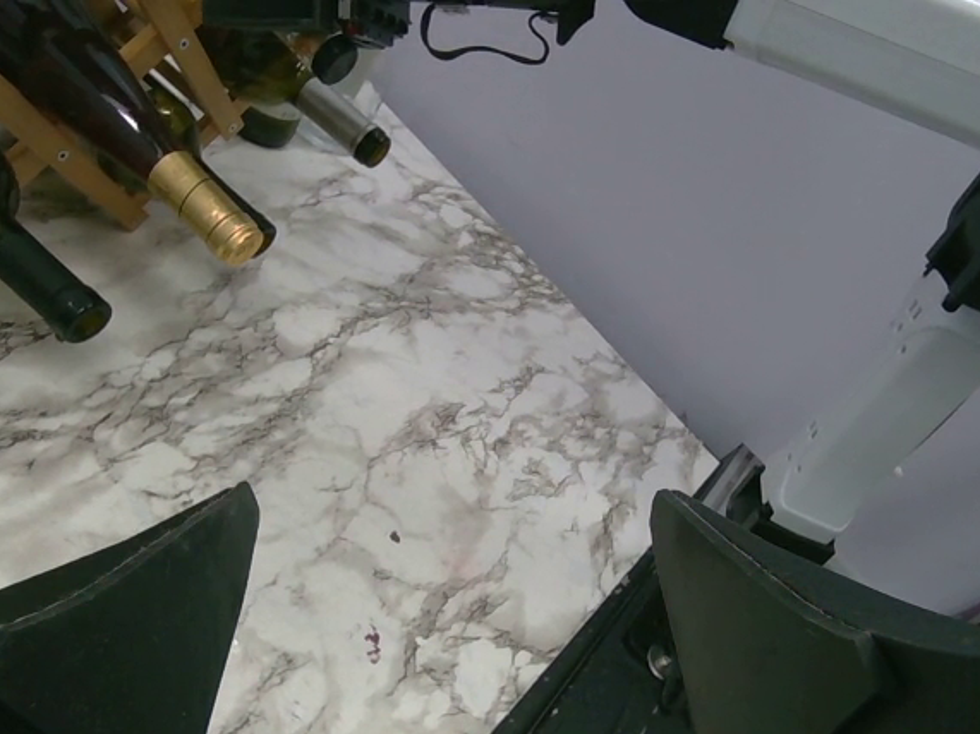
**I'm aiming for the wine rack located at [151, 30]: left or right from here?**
left

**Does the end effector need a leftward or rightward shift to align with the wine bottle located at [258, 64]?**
left

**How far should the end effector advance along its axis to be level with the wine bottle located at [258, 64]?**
approximately 41.6 centimetres

